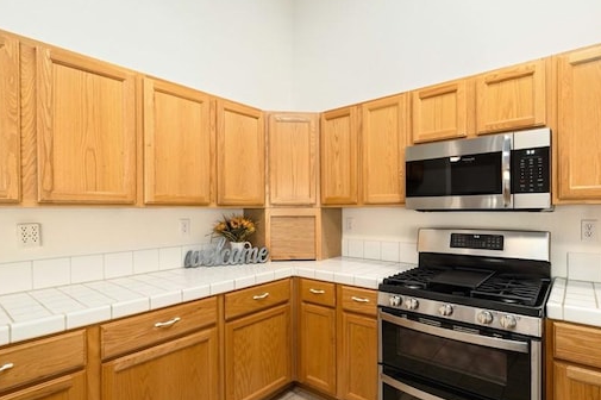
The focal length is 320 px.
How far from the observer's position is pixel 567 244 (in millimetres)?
1722

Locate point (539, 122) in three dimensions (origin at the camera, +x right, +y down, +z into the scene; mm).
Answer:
(1231, -397, 1579)

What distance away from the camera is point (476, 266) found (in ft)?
6.42

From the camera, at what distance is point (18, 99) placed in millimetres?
1566

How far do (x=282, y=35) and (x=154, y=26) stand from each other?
4.17 ft

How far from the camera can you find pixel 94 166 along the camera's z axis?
1769 mm

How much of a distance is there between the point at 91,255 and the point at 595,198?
271 centimetres

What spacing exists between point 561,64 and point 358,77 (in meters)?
1.52

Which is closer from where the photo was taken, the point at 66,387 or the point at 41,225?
the point at 66,387

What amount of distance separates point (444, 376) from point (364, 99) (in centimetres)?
212

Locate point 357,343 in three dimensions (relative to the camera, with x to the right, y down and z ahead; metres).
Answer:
(0.36, 0.90, 1.94)

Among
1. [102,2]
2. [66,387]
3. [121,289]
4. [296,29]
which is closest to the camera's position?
[66,387]

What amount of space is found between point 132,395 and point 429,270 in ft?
5.73

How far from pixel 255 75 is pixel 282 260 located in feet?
5.43

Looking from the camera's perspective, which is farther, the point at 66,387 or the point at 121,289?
the point at 121,289

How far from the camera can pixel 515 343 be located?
50.1 inches

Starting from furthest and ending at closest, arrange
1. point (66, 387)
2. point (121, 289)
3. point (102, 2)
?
point (102, 2), point (121, 289), point (66, 387)

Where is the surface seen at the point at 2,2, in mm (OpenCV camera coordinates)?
(-1447, -959, 1793)

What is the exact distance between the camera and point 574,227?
171 cm

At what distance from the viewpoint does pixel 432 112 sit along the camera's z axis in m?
1.99

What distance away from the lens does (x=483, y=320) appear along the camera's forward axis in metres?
1.36

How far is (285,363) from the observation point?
2.22 m

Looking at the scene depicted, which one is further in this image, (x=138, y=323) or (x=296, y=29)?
(x=296, y=29)
